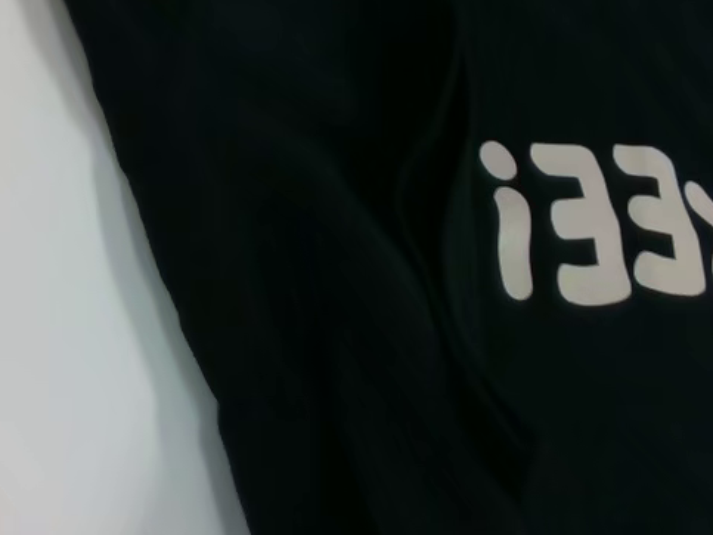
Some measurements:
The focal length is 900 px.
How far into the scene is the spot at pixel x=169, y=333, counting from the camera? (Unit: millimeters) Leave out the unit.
200

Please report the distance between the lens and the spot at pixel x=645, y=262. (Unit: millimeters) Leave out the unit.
305

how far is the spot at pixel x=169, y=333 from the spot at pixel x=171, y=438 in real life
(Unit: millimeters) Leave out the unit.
24

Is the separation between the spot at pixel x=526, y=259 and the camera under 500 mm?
Yes

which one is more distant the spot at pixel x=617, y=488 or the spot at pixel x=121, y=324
spot at pixel x=617, y=488

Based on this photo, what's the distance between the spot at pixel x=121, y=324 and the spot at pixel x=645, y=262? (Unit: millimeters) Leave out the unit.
185

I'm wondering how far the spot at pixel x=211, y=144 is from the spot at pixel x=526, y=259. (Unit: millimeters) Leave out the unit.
108

